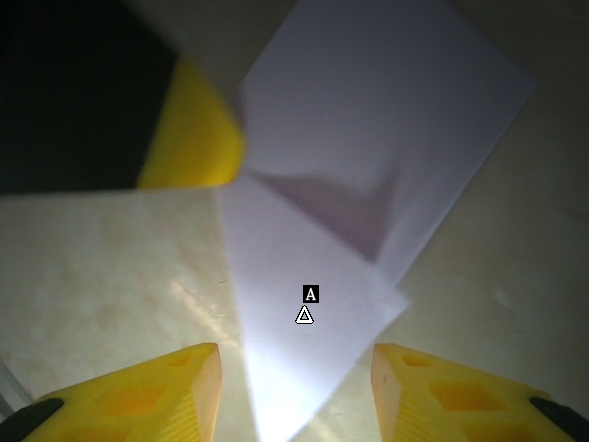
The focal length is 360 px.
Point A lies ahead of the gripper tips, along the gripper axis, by 6 cm.
